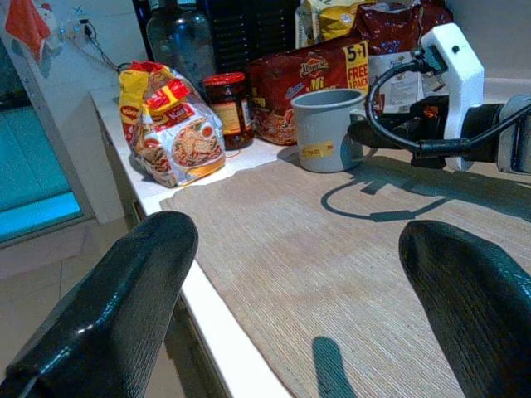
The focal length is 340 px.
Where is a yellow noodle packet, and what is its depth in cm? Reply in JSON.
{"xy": [169, 125], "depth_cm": 40.7}
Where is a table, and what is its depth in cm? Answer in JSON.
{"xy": [220, 319], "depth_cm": 22.0}
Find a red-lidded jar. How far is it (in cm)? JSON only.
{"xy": [228, 108], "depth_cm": 48.9}
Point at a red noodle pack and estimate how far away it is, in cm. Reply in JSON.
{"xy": [328, 71], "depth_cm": 48.5}
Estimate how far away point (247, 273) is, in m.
0.254
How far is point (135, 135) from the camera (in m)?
0.420
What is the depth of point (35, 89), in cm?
128.4
